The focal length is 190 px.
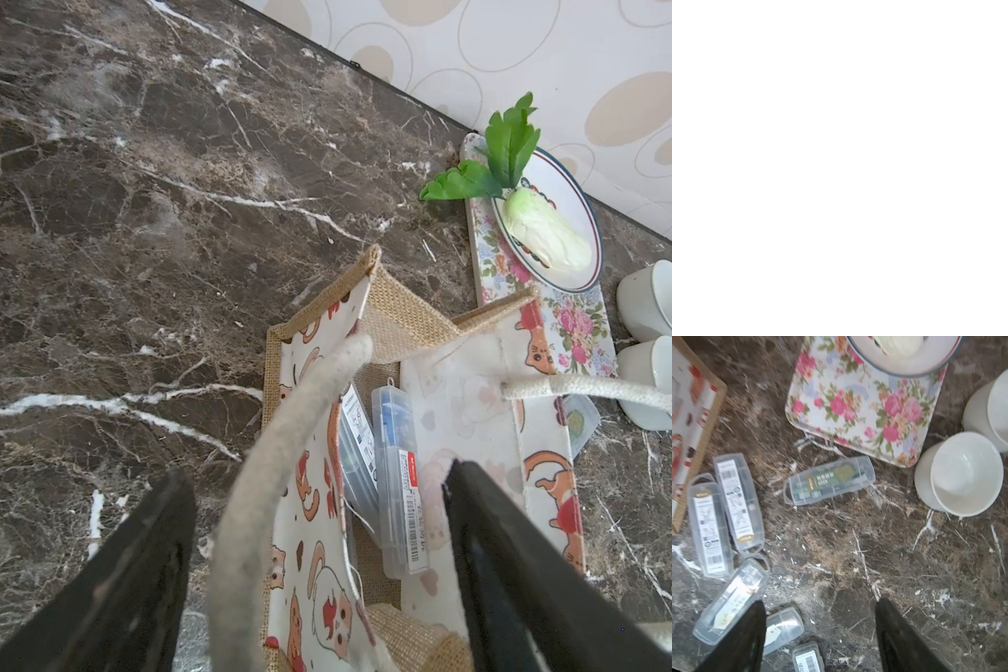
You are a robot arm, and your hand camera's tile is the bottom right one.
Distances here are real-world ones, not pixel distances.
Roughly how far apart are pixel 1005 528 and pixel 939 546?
12.5 centimetres

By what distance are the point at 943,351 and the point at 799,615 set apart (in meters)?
0.433

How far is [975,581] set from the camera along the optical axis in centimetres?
35.5

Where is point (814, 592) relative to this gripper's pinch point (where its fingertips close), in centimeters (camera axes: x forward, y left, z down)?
(20.6, 3.2, 8.2)

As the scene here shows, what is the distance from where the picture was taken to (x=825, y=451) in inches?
11.59

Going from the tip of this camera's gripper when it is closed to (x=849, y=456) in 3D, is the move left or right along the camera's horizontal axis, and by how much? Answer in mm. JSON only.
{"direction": "right", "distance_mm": 24}

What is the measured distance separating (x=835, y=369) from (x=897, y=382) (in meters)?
0.098

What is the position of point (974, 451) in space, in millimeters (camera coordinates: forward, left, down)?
(303, -198, -73)

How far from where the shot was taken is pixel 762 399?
271 mm

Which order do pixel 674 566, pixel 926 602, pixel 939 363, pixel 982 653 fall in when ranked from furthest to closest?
pixel 982 653
pixel 926 602
pixel 939 363
pixel 674 566

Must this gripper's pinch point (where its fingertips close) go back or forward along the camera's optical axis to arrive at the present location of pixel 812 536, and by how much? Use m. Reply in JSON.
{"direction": "forward", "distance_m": 0.201}

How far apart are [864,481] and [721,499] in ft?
0.694

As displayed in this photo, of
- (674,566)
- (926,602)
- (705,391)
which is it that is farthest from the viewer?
(926,602)

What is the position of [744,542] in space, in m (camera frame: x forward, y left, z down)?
(0.258, 0.138, 0.052)

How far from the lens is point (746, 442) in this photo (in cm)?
27.0

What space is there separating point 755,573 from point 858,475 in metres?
0.204

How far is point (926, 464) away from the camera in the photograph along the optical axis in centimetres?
28.5

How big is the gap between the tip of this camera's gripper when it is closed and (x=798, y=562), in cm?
21.0

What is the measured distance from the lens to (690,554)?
261 millimetres

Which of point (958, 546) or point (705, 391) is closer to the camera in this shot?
point (705, 391)

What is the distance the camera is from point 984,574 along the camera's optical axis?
0.358 m

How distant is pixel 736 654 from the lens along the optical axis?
6.1 cm

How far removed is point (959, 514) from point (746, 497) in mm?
301

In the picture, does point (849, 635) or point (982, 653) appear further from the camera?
point (982, 653)

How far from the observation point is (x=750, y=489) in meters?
0.261

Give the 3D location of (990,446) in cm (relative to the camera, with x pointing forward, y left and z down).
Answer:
(28.4, -20.6, -7.5)

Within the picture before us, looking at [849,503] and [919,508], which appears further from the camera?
[919,508]
